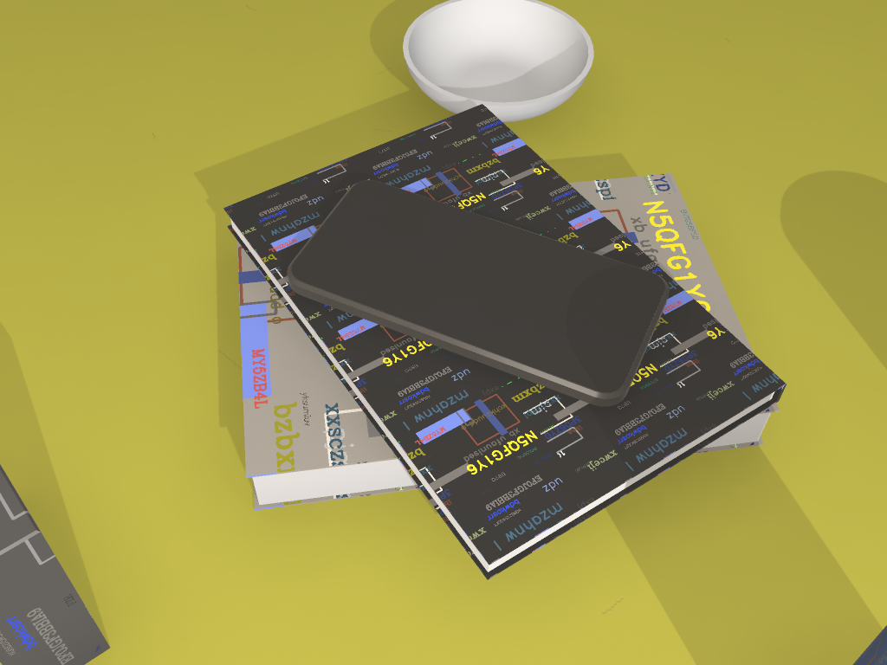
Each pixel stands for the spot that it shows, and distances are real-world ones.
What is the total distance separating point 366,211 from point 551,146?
14.4 cm

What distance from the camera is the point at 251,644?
1.177 ft

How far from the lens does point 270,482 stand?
0.383 meters

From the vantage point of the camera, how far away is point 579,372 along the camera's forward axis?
38.2 centimetres

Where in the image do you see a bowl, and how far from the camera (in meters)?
(498, 56), 0.584 meters

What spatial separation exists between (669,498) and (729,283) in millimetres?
126

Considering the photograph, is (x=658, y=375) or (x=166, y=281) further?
(x=166, y=281)

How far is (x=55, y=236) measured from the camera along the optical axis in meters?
0.489

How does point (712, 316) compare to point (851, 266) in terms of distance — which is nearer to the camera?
point (712, 316)

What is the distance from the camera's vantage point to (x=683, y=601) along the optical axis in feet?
1.221

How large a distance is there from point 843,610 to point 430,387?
0.574 feet

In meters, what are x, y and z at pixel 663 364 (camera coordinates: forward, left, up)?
(0.396, -0.087, -0.013)

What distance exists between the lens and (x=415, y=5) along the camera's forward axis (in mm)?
624

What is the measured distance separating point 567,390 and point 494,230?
0.284ft

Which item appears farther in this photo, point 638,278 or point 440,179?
point 440,179

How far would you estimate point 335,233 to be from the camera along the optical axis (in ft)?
1.407

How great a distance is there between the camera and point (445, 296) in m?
0.406

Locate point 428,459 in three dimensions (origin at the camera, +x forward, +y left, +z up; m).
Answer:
(0.366, 0.006, -0.047)
